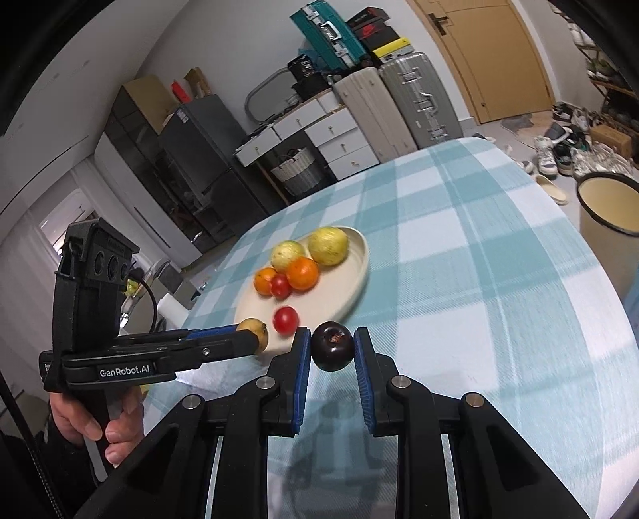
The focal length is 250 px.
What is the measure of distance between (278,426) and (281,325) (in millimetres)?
187

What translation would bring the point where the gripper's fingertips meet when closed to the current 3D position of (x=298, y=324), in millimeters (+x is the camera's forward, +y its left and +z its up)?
(138, 37, -17)

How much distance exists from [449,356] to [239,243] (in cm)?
63.1

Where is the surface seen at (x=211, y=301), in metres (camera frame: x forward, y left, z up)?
(0.478, 0.253, -0.053)

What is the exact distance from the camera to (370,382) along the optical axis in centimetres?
7.9

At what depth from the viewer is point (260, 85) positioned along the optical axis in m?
1.57

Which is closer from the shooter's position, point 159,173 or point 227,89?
point 227,89

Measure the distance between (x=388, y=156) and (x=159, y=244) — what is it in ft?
10.17

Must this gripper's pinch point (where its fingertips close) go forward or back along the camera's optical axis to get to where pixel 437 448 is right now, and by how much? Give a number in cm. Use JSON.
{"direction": "back", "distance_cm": 8.1}

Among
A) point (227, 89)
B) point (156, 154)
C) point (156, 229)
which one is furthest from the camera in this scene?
point (156, 229)

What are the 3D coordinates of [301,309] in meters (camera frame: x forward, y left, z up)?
(0.286, 0.034, -0.039)

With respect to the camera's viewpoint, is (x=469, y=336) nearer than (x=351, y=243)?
Yes

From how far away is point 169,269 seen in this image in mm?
1561

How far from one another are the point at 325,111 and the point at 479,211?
1569mm

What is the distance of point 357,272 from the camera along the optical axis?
10.81 inches

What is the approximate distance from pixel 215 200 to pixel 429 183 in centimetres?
220.3

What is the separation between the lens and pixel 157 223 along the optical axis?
2551mm

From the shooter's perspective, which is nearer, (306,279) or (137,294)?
(306,279)

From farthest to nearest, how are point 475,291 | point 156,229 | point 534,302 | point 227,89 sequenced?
point 156,229, point 227,89, point 475,291, point 534,302

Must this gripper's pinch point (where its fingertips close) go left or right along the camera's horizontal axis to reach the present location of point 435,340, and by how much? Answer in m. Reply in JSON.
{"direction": "right", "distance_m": 0.079}

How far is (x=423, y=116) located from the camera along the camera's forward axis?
4.026ft

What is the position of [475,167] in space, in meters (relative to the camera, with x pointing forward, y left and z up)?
(0.300, -0.220, 0.165)

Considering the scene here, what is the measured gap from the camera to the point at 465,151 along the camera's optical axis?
351 millimetres

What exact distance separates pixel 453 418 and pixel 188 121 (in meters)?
2.30

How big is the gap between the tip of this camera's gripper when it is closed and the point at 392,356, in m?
0.08

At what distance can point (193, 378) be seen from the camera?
1.026 ft

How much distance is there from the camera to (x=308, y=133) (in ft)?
4.97
